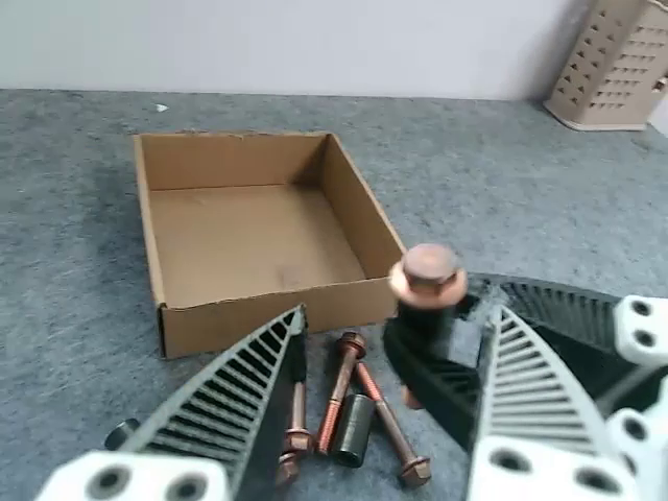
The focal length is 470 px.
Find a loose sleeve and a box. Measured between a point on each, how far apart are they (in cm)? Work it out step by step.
Loose sleeve: at (355, 430), depth ≈ 24.5 cm
Box: at (261, 309), depth ≈ 25.5 cm
Offset across the image ≈ 7.9 cm
Depth offset = 25.5 − 24.5 = 1.0 cm
Distance = √(offset across the image² + depth offset²) = √(7.9² + 1.0²) = 8.0 cm
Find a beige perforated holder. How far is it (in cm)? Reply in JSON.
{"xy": [617, 62], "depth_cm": 53.7}
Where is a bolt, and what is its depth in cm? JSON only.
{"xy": [428, 277], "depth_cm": 12.1}
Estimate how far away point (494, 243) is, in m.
0.395
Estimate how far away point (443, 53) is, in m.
0.537
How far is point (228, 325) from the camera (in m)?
0.255
